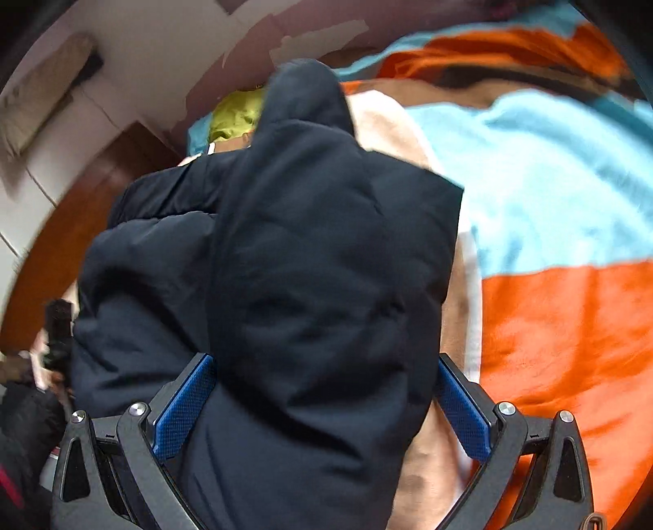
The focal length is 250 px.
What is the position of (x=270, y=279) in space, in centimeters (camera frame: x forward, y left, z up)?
(8.2, 1.7, 0.1)

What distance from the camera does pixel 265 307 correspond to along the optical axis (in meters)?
0.083

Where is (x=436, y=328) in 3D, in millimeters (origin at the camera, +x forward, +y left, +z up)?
(94, -47, -18)

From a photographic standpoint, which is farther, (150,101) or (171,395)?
(150,101)

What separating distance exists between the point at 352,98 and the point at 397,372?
13.61 inches

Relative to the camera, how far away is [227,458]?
7.2 cm

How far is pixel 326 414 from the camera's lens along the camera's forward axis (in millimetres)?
73

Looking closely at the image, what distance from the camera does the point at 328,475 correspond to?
6.4 cm

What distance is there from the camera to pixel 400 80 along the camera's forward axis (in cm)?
25.6

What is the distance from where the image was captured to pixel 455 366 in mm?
88

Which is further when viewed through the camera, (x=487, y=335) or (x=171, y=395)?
(x=487, y=335)

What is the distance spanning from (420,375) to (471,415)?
0.027 metres

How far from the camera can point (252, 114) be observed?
0.531 metres

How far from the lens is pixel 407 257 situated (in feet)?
0.303

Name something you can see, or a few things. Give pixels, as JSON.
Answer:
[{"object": "peeling wall", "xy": [171, 61]}]

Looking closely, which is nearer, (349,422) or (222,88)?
(349,422)

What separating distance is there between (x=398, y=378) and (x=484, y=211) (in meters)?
0.111

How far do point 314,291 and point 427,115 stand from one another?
226 millimetres
